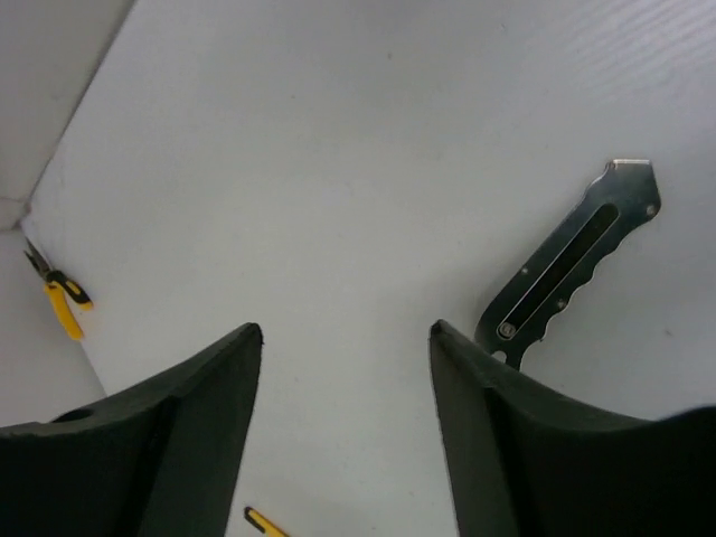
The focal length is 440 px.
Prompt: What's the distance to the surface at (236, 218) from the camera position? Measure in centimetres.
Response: The depth is 35.1 centimetres.

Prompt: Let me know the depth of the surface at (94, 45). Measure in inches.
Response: It's about 14.3 inches away.

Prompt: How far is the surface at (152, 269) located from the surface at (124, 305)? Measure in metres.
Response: About 0.100 metres apart.

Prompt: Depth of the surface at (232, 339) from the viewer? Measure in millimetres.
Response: Depth: 126 millimetres.

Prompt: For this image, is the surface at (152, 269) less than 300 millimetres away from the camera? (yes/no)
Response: no

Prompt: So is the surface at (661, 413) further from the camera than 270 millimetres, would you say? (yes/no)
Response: no

